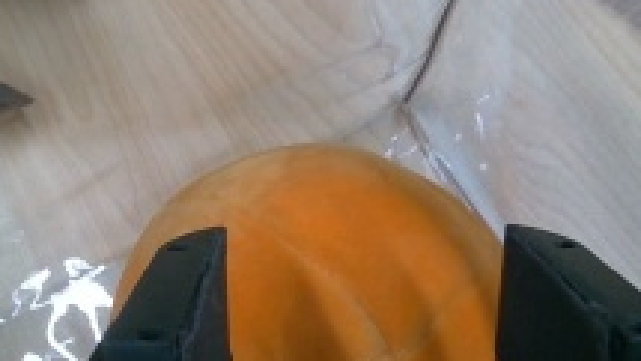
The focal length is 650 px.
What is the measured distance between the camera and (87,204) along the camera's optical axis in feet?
0.855

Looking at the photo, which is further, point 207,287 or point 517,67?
point 517,67

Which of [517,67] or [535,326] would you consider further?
[517,67]

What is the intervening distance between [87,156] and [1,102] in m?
0.038

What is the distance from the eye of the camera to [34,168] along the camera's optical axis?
265mm

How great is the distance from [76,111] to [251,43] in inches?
3.11

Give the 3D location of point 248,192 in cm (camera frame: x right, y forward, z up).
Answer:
(-1.6, 14.2, -0.3)

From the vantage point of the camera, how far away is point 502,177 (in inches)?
10.35

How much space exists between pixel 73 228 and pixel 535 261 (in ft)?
0.692

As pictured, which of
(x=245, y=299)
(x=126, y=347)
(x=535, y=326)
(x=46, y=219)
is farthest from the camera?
(x=46, y=219)

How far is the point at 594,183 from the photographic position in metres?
0.262

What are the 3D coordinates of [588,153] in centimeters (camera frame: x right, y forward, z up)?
(10.9, 26.5, 1.1)

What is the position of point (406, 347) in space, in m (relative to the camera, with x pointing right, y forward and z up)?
(0.017, 0.127, -0.033)

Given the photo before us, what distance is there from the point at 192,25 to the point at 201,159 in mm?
60

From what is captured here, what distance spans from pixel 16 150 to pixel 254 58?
106 mm

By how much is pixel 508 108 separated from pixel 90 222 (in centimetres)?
17.6

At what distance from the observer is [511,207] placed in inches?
10.22

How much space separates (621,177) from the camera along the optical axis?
26.3 cm

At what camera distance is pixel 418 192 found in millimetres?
154

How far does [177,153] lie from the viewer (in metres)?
0.266

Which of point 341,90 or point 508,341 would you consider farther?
point 341,90

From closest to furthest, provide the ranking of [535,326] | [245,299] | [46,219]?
[535,326] → [245,299] → [46,219]

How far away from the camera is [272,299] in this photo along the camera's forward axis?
5.19 inches
